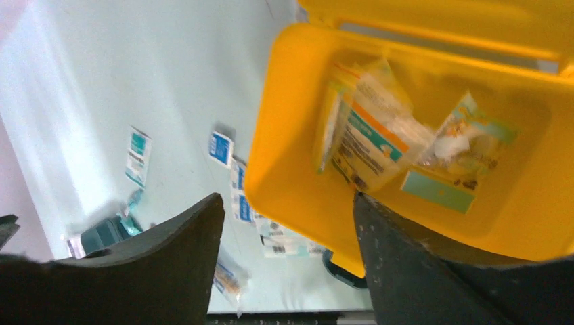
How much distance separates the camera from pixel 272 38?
1.167ft

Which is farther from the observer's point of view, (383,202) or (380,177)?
(383,202)

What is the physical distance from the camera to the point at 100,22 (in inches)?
19.99

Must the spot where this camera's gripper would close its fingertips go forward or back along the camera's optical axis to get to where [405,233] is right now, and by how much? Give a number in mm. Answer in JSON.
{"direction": "back", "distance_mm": 60}

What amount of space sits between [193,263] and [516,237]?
29.1cm

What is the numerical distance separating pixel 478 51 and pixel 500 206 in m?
0.169

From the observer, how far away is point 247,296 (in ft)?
1.507

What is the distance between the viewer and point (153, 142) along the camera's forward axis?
1.634 ft

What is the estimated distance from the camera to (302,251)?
391mm

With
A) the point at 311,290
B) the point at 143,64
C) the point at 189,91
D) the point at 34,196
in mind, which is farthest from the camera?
the point at 34,196

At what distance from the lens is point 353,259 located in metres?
0.218

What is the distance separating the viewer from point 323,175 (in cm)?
33.9

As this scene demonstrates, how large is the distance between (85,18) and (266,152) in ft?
1.654

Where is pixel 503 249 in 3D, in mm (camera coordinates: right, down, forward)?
(203, 81, 272)

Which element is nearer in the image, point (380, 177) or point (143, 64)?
point (380, 177)

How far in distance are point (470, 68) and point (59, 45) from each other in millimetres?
723

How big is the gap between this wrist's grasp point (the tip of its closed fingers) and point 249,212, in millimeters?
285

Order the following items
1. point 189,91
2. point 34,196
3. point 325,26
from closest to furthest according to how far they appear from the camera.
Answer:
point 325,26 → point 189,91 → point 34,196

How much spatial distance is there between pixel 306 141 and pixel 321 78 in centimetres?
7.0

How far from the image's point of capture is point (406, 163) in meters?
0.260

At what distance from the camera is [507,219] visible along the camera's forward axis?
0.270 m

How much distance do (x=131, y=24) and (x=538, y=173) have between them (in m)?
0.571

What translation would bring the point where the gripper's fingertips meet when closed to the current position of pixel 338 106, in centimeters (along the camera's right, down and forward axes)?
(4.6, -6.9, 11.7)

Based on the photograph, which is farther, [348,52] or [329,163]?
[329,163]

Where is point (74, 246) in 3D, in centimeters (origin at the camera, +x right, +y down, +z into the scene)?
(-50.0, 19.2, 67.1)

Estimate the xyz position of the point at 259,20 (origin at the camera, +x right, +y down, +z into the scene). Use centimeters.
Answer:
(-3.7, -17.7, 35.9)

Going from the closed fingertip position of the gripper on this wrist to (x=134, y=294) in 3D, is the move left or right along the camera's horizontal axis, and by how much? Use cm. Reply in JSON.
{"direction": "left", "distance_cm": 3.3}
